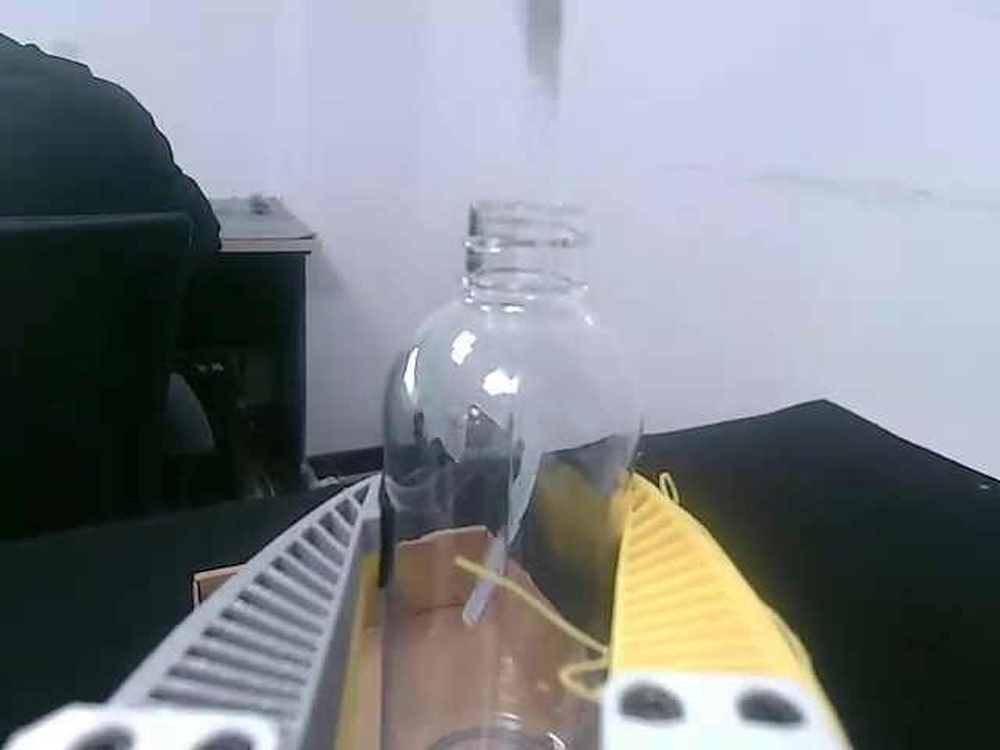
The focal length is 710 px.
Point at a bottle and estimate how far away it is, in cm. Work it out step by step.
Position in the image: (511, 425)
Endpoints: (385, 473), (626, 481)
Span in the image = √((626 - 385)² + (481 - 473)²) = 241 px
Actual span ≈ 3.8 cm
Distance from the camera = focal length × actual span / span in the image = 710 × 3.8 / 241 = 11.2 cm
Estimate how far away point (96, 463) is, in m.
0.63
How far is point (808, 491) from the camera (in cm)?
62.9
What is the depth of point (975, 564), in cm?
53.1
